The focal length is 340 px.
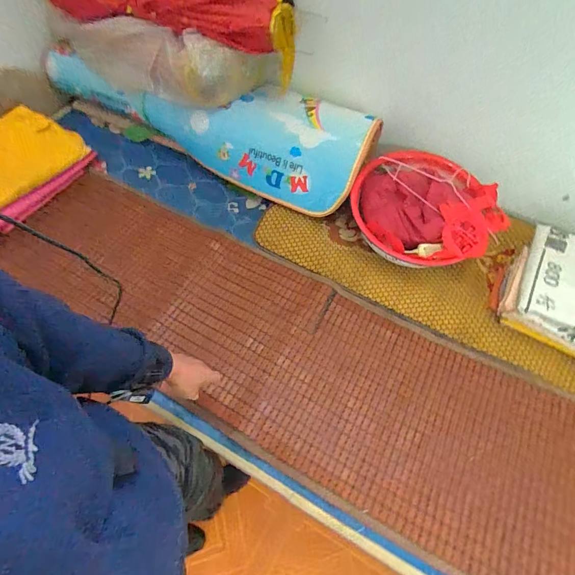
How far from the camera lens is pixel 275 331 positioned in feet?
2.96

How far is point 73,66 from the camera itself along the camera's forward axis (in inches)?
43.46

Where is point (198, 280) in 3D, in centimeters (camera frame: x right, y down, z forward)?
(-25.9, -2.2, 99.4)

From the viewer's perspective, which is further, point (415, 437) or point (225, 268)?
point (225, 268)

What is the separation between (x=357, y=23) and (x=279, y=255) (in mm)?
600

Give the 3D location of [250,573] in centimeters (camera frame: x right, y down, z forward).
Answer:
(-12.9, 98.3, 117.2)

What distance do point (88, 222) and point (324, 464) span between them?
0.97 metres

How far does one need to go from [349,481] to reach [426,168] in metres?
0.83

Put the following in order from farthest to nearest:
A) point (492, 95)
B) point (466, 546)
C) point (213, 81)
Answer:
point (492, 95) > point (213, 81) > point (466, 546)

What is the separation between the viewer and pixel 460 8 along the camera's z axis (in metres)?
0.84

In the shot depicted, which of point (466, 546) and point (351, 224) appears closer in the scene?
point (466, 546)

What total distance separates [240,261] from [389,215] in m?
0.45

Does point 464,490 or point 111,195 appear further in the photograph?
point 111,195

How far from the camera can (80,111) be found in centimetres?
123.1

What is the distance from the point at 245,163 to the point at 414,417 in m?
0.85

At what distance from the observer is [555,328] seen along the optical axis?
788 mm

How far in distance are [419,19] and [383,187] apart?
39.6cm

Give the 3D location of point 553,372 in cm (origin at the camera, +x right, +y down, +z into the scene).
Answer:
(65.2, 20.9, 83.4)

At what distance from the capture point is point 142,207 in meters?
1.12

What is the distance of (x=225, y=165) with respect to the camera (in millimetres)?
1107

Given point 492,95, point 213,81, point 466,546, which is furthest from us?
point 492,95

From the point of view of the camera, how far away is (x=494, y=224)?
0.92 metres

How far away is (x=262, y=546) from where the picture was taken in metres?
1.21
